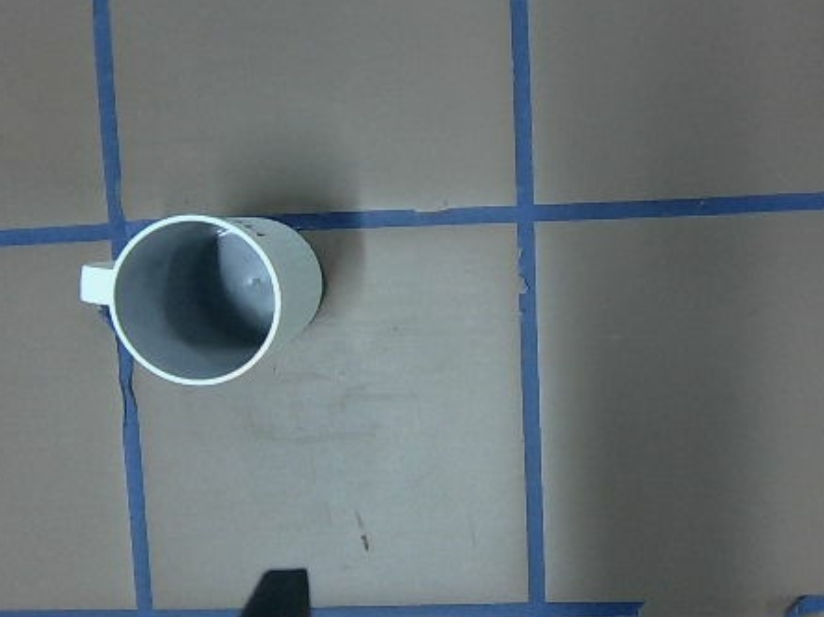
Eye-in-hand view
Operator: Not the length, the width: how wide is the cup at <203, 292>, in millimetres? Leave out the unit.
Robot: 106
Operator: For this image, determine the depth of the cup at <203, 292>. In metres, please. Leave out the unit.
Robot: 0.508
